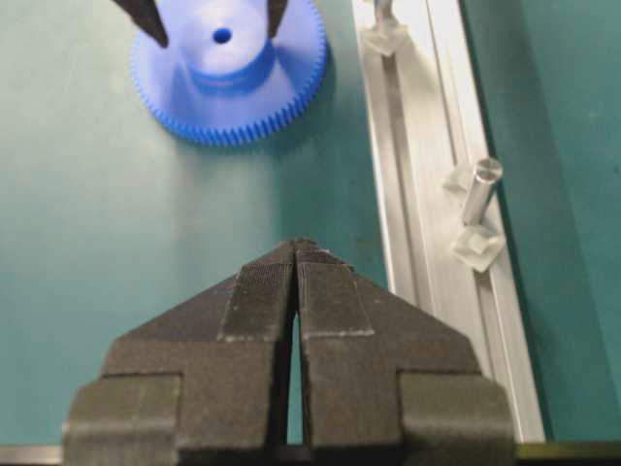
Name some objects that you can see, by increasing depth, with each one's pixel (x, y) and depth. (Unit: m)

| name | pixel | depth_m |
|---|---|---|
| silver metal pin | [487, 174] | 0.264 |
| silver aluminum rail | [425, 122] | 0.343 |

